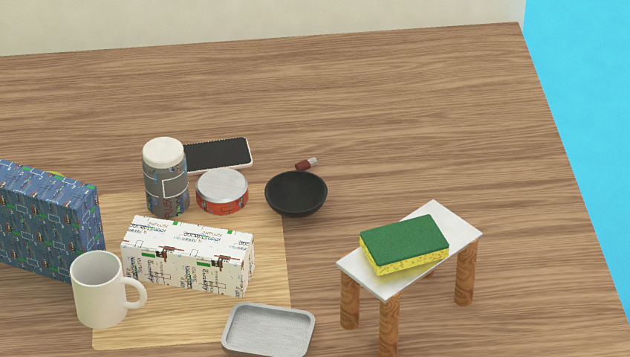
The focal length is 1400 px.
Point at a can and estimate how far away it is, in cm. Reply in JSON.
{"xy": [221, 191], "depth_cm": 224.6}
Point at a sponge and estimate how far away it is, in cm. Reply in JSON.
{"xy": [403, 245], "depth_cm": 197.5}
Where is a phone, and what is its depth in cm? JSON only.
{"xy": [218, 155], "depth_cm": 235.6}
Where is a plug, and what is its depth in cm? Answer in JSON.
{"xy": [305, 164], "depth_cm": 233.2}
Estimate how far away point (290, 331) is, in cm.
206.0
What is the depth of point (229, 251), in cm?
209.2
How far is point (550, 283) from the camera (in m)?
2.134
